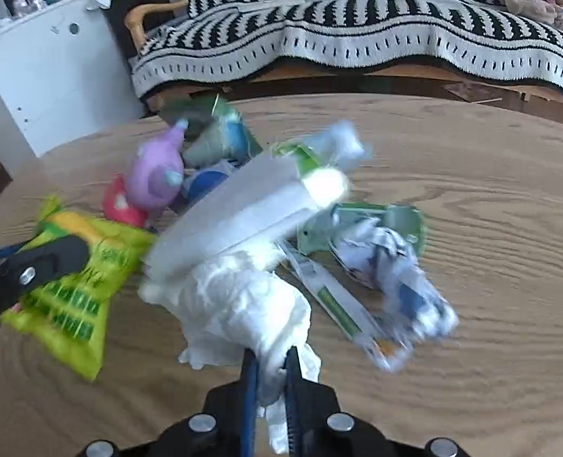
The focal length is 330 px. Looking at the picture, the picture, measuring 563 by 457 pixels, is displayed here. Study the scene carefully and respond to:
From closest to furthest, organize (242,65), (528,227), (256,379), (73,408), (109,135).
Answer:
(256,379) < (73,408) < (528,227) < (109,135) < (242,65)

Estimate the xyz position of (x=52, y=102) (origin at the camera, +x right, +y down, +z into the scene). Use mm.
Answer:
(-992, -608, 1131)

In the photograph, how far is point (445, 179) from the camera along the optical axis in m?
0.250

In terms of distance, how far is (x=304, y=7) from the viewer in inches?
35.29

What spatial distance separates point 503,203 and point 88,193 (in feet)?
1.423

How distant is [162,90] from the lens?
3.648ft

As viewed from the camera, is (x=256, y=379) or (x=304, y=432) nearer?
(x=304, y=432)

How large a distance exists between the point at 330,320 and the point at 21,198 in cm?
54.1

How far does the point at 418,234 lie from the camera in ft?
0.596

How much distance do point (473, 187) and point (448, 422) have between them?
7.31 inches

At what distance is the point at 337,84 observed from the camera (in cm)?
140.9

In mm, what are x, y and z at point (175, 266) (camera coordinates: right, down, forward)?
(-46, 16, 138)

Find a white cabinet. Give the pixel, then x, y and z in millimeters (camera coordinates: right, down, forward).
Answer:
(48,71), at (-1006, -752, 1078)

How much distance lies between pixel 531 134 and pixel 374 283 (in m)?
0.296

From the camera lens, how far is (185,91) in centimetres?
111.7

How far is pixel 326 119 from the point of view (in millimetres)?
350

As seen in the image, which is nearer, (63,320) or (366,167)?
(63,320)

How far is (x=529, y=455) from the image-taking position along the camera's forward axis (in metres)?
0.099
